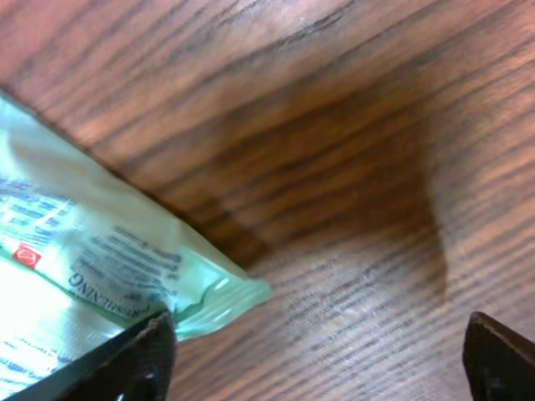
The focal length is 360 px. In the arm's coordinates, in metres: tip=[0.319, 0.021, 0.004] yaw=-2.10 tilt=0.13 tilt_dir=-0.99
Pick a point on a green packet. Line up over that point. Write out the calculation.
Green packet: at (57, 216)
Where the gripper would land: (314, 303)
Gap right in the picture ≈ -0.069 m
Gap up in the picture ≈ 0.028 m
Picture right, in the arm's axes = (cos(yaw), sin(yaw)) = (cos(-2.10), sin(-2.10)) = (-0.505, -0.863)
Picture up, in the arm's axes = (-sin(yaw), cos(yaw)) = (0.863, -0.505)
Move = gap right * picture right + gap up * picture up = -0.069 * (-0.505, -0.863) + 0.028 * (0.863, -0.505) = (0.059, 0.045) m
New position = tip + move = (0.319, 0.021) + (0.059, 0.045) = (0.378, 0.066) m
Distance to move = sqrt(0.059^2 + 0.045^2) = 0.074 m
Lined up to begin with (within 0.02 m)? 0.074 >= 0.02, so no
